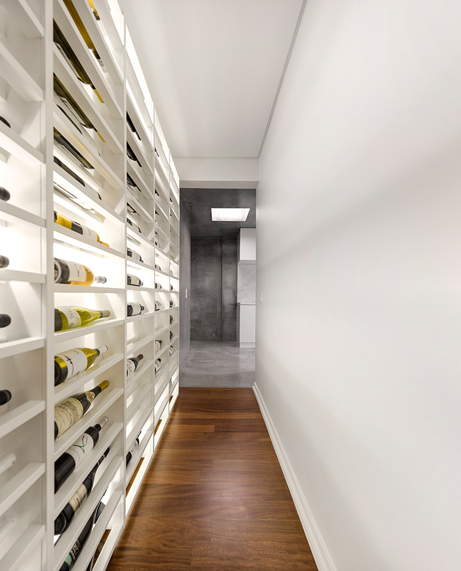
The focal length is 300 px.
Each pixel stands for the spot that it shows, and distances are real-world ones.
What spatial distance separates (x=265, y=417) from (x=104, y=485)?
5.81 ft

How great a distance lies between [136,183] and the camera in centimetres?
165

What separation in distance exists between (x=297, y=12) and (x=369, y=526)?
7.76ft

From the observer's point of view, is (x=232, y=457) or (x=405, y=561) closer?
(x=405, y=561)

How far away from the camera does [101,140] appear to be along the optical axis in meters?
1.25

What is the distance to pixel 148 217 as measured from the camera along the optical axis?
1.87 meters

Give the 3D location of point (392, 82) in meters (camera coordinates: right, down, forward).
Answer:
(0.41, -0.51, 0.76)

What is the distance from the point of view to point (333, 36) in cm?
119

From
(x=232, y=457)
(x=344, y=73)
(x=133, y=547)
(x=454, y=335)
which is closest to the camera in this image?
(x=454, y=335)

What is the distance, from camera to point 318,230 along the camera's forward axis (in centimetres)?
132

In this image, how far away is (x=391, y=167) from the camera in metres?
0.76

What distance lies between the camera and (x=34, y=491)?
77 centimetres

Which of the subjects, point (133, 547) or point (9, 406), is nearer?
point (9, 406)

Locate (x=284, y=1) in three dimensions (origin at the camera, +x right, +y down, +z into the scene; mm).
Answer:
(292, -1531, 1619)

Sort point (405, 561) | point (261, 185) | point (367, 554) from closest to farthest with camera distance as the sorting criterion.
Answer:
1. point (405, 561)
2. point (367, 554)
3. point (261, 185)

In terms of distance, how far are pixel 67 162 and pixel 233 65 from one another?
1726mm

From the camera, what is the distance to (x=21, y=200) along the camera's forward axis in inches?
29.2

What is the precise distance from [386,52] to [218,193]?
3.74 m

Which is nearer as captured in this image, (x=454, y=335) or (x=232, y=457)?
(x=454, y=335)

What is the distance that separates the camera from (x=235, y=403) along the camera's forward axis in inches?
123

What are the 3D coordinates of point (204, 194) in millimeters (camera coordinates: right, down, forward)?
(-385, -1353, 4441)

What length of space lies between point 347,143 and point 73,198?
975 millimetres

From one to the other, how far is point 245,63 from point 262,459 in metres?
2.74
